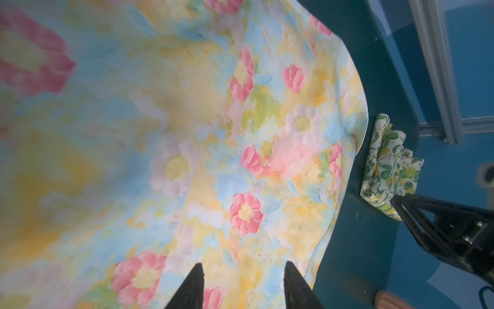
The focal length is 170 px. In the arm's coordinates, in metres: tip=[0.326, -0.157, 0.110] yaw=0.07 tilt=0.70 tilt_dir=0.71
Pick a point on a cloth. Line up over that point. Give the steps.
Cloth: at (391, 173)
Where the gripper would land: (189, 217)
Gap right in the picture ≈ 0.420 m
Gap up in the picture ≈ 0.020 m
Picture right, in the arm's axes = (cos(yaw), sin(yaw)) = (cos(0.07), sin(0.07)) = (0.998, 0.070)
Picture up, in the arm's axes = (-sin(yaw), cos(yaw)) = (-0.070, 0.998)
Move = gap right · picture right + gap up · picture up = 0.420 · (0.998, 0.070) + 0.020 · (-0.070, 0.998) = (0.418, 0.049) m
Goal = tip + move = (0.326, -0.157) + (0.418, 0.049) = (0.744, -0.108) m
Distance to move = √(0.418² + 0.049²) = 0.421 m
Lined up before moving (within 0.02 m)? 0.421 ≥ 0.02, so no
